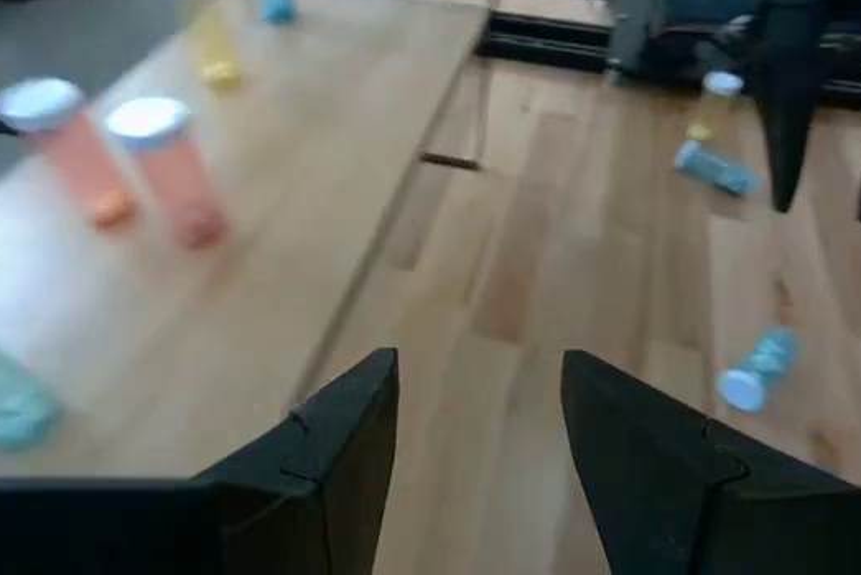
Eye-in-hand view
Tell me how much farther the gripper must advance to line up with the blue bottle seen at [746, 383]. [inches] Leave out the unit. 7.7
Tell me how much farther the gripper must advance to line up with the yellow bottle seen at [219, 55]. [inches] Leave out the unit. 9.4
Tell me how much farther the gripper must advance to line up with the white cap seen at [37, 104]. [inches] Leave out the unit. 4.6
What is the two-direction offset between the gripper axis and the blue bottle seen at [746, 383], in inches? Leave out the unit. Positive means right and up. +7.1, -4.6
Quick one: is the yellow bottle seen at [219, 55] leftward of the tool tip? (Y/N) Y
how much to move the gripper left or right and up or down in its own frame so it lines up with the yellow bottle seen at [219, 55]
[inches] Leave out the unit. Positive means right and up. -5.5, +2.9
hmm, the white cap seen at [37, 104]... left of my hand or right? left
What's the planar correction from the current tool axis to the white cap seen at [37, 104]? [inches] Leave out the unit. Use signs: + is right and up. -6.6, +2.0
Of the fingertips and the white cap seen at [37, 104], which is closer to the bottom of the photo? the fingertips
